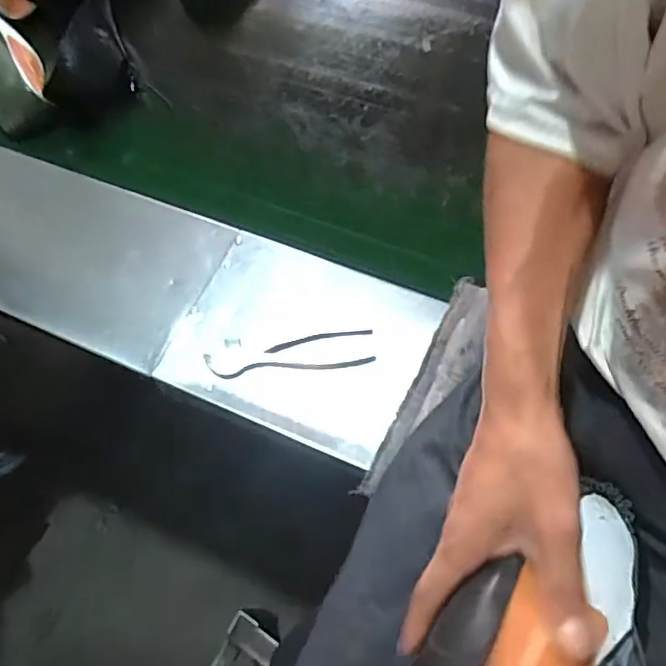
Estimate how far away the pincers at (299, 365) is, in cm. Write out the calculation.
Edge pixels: (212, 373), (376, 356)
True size: about 18.7 cm
Apparent size = sqrt((376 - 212)^2 + (373 - 356)^2) = 165 px
Focal length: about 580 px
Depth = focal length * true size / apparent size = 580 * 18.7 / 165 = 65.7 cm
